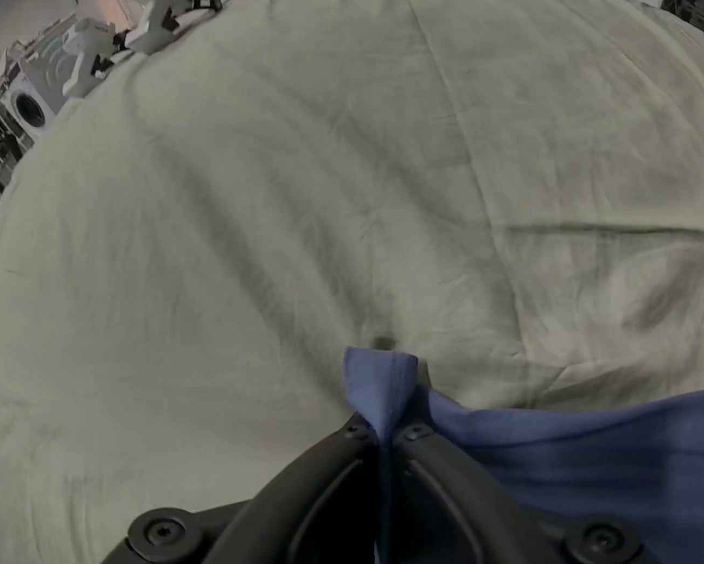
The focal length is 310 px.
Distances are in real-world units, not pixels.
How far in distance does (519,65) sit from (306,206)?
0.667 feet

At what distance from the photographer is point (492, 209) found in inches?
4.61

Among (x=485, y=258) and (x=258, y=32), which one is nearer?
(x=485, y=258)

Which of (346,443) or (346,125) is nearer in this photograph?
(346,443)

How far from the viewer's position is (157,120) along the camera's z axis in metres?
0.197

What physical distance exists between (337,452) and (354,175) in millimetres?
111

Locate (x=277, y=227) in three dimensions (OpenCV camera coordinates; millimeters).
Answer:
(-32, -23, 129)

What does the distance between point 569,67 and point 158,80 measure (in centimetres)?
40.7

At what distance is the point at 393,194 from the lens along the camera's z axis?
126mm

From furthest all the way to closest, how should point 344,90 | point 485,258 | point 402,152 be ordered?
point 344,90, point 402,152, point 485,258

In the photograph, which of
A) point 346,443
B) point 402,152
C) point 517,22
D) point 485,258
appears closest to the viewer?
point 346,443

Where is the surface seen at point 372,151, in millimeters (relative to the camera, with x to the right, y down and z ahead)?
(9, -63, 140)

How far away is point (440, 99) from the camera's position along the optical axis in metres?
0.156

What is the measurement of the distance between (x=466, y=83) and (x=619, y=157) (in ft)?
0.354

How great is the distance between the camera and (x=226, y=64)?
0.737ft

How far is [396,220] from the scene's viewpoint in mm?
120

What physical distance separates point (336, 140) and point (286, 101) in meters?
0.060

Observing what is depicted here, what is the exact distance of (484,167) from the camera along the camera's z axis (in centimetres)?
12.8

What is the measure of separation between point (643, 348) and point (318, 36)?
33.0 cm

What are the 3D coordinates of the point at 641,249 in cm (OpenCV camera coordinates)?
(13.3, -1.5, 9.9)

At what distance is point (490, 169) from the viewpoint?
127 mm

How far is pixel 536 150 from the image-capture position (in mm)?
131

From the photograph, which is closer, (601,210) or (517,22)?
(601,210)
